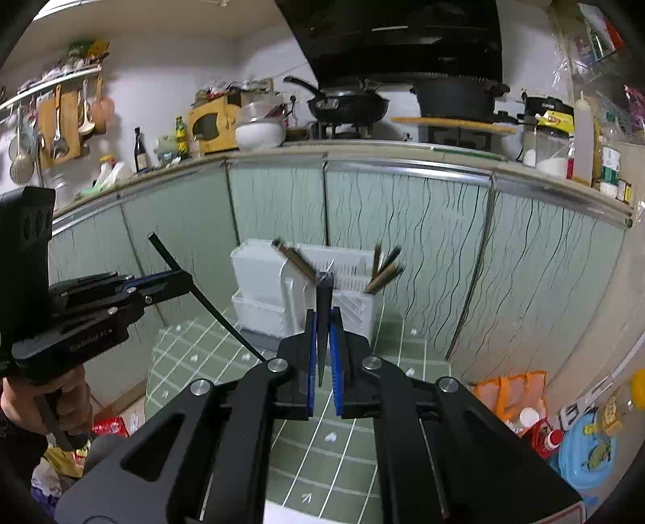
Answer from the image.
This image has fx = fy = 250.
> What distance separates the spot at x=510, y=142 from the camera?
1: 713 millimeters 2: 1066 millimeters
1
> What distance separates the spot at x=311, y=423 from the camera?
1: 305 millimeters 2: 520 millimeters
1
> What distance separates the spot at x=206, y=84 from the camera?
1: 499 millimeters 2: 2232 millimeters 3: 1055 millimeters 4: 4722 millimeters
3
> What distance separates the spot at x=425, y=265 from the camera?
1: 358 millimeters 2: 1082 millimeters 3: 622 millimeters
3
